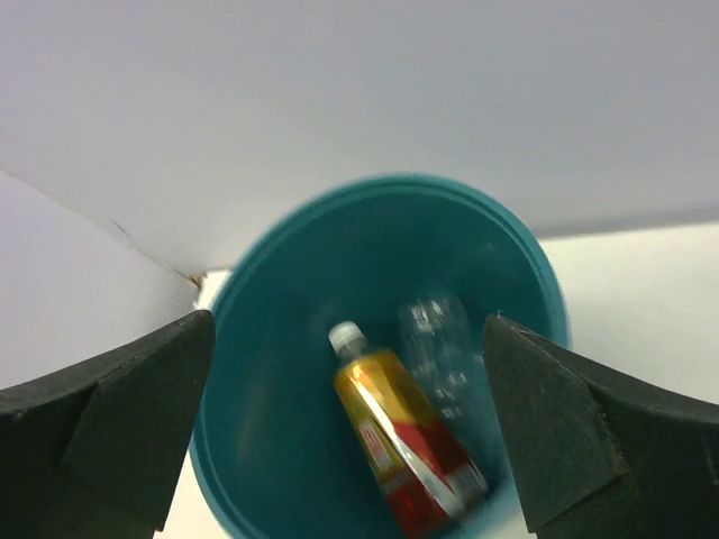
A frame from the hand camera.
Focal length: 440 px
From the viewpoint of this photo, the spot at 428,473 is 12.8 inches away.
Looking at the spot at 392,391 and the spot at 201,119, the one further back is the spot at 201,119.
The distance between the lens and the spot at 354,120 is 16.2 inches.
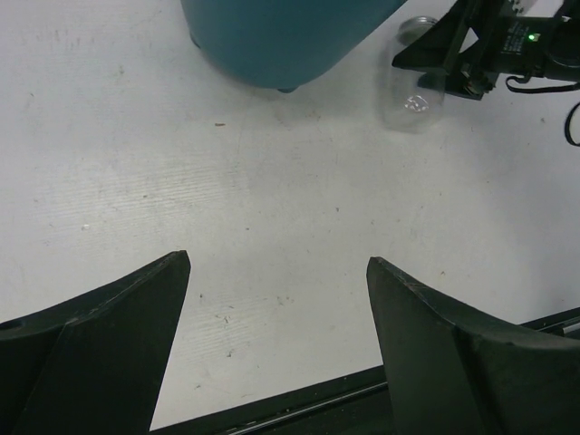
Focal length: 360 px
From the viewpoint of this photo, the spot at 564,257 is 22.9 inches away.
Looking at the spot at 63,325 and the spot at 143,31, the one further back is the spot at 143,31.
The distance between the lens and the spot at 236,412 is 17.1 inches.
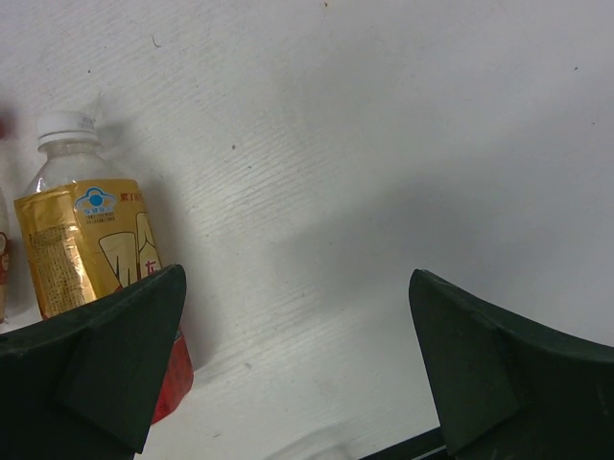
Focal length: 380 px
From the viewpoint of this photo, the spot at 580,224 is 9.1 inches away.
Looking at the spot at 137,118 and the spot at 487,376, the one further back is the spot at 137,118.
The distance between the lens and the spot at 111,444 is 3.7 inches.
